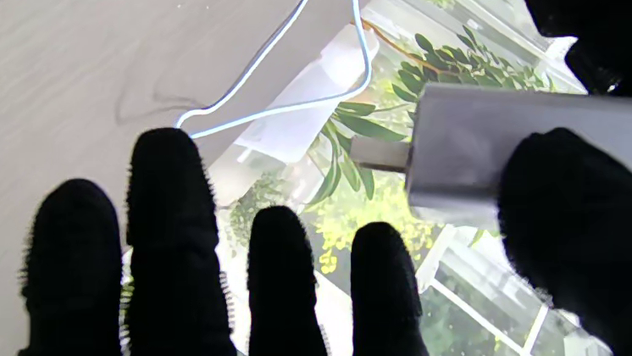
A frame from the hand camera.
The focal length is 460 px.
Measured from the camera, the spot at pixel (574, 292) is 3 in away.
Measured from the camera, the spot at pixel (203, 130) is 17 in away.
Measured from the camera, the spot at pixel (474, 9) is 36 in away.
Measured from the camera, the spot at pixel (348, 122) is 26 in away.
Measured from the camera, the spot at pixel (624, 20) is 5 in away.
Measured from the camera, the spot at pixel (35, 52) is 7 in away.
